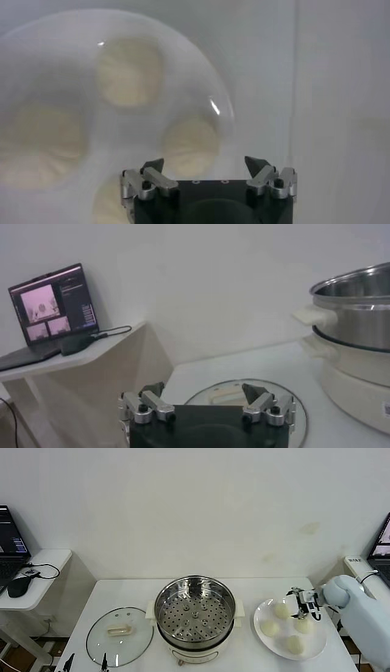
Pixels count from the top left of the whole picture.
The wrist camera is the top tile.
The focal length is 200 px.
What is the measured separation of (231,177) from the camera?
0.328 metres

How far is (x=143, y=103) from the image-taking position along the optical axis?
26.4 cm

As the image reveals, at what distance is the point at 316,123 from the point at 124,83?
1.336 ft

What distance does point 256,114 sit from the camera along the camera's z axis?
1.182 ft

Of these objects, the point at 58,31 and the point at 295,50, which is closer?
the point at 58,31

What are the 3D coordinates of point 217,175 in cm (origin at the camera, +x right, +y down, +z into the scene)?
(3.3, 9.4, 31.5)

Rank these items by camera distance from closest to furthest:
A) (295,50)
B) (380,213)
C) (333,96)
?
(295,50)
(333,96)
(380,213)

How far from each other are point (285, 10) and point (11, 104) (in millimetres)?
457

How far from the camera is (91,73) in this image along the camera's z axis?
0.232 meters

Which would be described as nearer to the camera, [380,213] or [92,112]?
[92,112]

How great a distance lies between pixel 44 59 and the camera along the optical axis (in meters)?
0.205

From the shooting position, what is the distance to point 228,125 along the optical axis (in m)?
0.318

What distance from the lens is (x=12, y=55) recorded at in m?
0.189

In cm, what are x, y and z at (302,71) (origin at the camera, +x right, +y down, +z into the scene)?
(22.3, -9.4, 42.0)

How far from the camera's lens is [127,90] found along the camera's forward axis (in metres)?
0.253

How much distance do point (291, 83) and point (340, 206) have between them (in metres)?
0.333

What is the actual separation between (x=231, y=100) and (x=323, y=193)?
0.328 m
